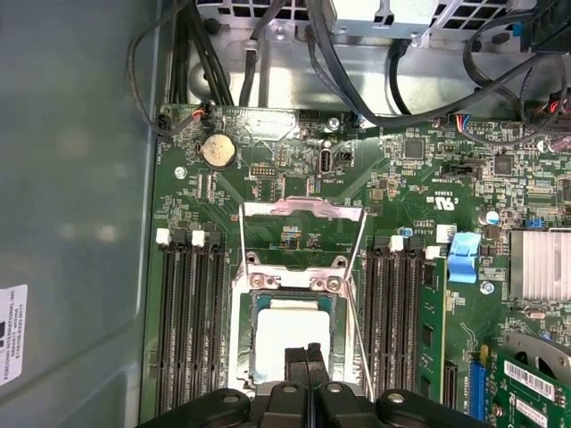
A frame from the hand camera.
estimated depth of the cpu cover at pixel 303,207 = 22.0 centimeters
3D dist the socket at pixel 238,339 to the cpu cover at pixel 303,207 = 8.9 centimeters
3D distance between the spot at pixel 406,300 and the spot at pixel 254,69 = 18.0 centimeters
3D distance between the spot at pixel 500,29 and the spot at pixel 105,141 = 25.4 centimeters
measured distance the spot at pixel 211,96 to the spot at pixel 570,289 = 25.4 centimeters
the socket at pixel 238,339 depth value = 21.4 centimeters
